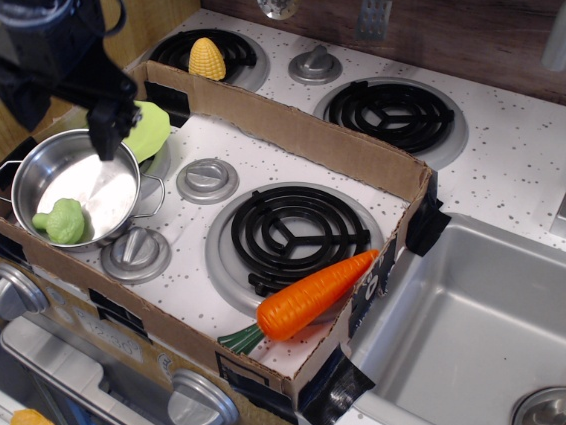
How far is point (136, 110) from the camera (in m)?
0.340
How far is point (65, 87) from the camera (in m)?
0.345
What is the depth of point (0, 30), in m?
0.340
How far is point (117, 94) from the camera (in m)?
0.322
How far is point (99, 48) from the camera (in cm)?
33.7
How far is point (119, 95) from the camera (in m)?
0.321
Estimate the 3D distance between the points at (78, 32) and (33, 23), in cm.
3.8
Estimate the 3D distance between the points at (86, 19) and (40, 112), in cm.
9.1
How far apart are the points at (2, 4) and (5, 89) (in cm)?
7.3
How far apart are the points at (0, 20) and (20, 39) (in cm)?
2.2
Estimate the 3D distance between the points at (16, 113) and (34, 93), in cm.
1.7
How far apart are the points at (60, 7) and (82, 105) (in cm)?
7.0
